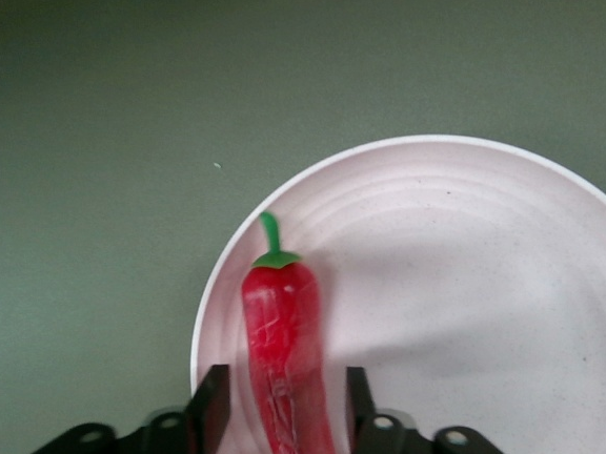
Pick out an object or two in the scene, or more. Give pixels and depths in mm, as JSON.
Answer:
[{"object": "red chili pepper", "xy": [284, 338], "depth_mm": 161}, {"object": "plate", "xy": [478, 293], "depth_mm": 172}]

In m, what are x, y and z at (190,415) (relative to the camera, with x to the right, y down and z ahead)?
(-0.034, 0.057, 0.122)

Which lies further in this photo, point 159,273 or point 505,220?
point 159,273

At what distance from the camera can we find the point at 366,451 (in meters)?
0.10

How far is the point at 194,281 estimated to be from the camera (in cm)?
20.4

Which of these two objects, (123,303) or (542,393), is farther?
(123,303)

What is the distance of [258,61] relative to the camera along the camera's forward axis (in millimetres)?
200

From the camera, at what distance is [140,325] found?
8.20 inches

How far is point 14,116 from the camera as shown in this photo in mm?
224

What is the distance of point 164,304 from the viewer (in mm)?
206

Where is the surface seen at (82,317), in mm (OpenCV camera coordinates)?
(-115, 48, 214)

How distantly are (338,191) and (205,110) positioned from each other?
0.08 m

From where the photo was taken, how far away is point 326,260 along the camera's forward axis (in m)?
0.18

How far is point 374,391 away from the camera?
18.2 centimetres

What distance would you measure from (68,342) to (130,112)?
0.409ft

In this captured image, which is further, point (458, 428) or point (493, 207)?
point (493, 207)

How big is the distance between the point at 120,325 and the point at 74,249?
1.86 inches

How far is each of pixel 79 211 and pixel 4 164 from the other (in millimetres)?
53
